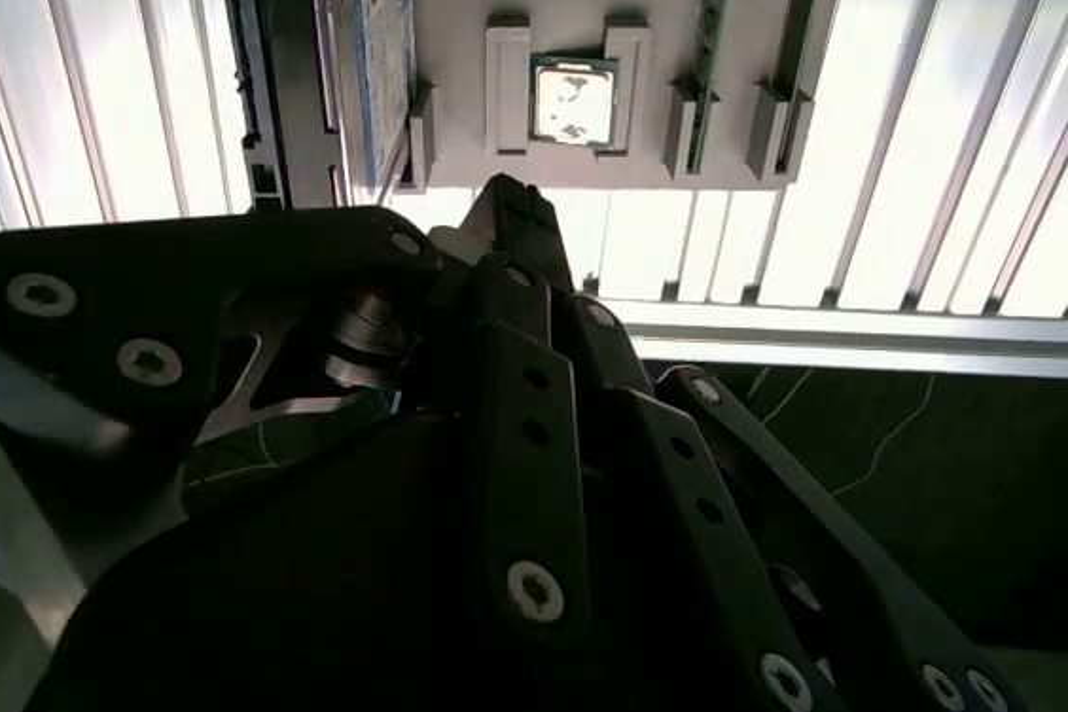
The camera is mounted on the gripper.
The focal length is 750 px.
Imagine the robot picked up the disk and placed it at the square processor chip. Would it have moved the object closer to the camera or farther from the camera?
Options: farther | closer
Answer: farther
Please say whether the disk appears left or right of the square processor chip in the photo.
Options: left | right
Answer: left
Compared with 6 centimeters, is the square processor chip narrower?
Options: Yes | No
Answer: Yes
